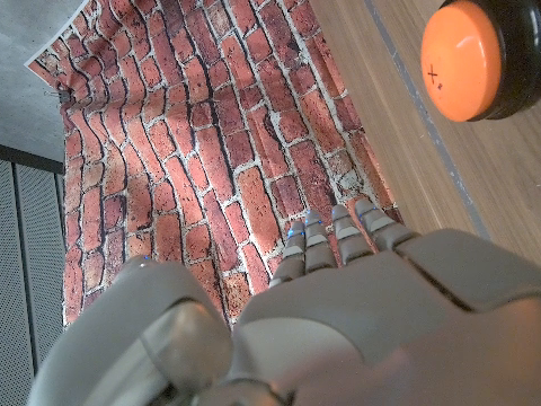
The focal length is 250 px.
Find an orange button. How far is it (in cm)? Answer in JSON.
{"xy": [459, 50], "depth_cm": 15.4}
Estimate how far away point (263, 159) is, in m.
0.589
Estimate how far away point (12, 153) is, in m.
1.270
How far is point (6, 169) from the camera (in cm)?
122.3
